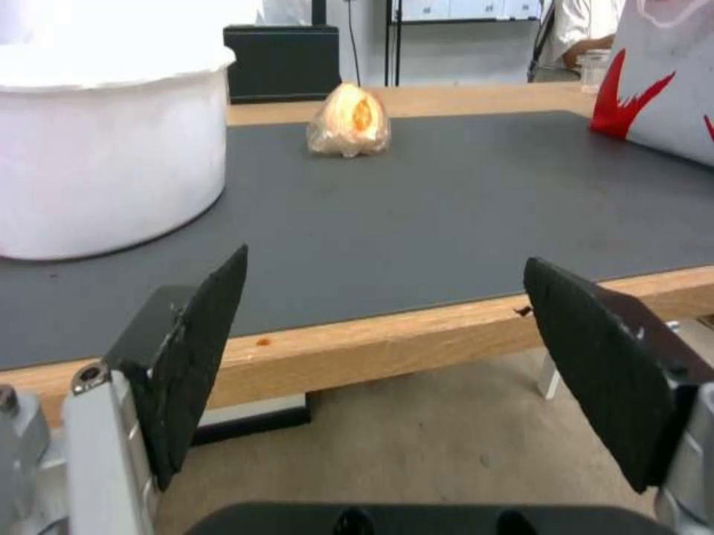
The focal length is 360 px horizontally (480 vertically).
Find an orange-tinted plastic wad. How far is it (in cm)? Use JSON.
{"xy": [349, 120], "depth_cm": 42.2}
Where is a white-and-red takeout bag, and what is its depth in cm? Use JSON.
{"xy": [662, 97], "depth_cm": 42.5}
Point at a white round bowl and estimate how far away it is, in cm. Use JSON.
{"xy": [104, 149], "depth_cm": 24.2}
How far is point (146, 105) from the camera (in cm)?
24.4
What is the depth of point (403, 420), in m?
1.175
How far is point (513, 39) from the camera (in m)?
3.089
